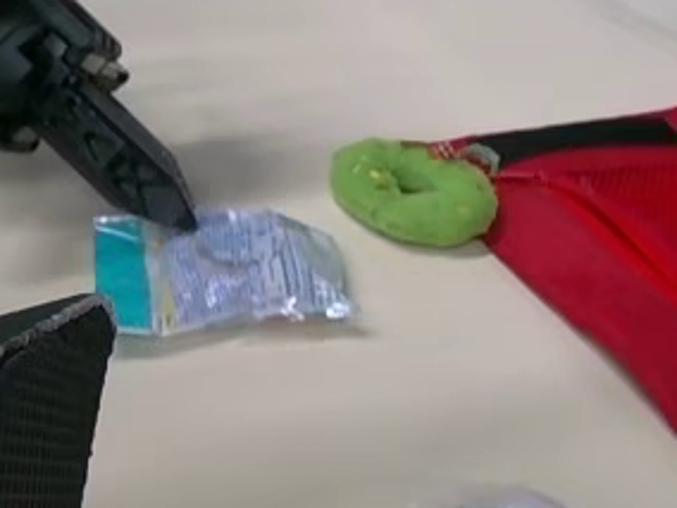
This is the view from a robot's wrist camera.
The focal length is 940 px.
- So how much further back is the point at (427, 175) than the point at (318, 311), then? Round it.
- Approximately 7 centimeters.
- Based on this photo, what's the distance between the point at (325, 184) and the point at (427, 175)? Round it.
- Approximately 5 centimeters.
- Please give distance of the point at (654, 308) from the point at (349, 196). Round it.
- Approximately 13 centimeters.
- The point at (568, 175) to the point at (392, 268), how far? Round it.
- Approximately 12 centimeters.
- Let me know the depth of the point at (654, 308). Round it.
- Approximately 36 centimeters.
